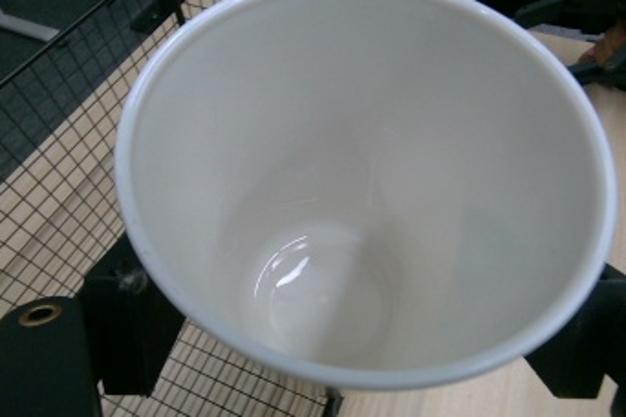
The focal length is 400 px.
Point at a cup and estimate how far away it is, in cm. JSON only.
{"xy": [366, 178], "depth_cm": 10.8}
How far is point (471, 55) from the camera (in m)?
0.064
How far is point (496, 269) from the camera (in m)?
0.069
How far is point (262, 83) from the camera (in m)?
0.075
